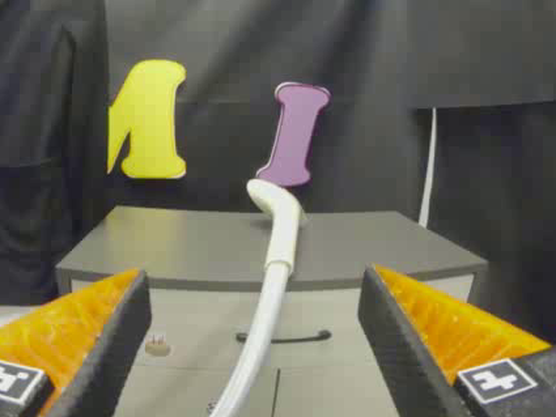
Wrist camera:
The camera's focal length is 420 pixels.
| estimated depth of the grey cabinet at column 211, row 246 | 23.2 in. |
| the point at column 424, row 394 or the point at column 387, row 52 farther away | The point at column 387, row 52. |
| camera depth of the point at column 442, row 59 | 36.0 in. |
| estimated 3D distance, the point at column 424, row 394 to the grey cabinet at column 211, row 246 | 20.2 in. |
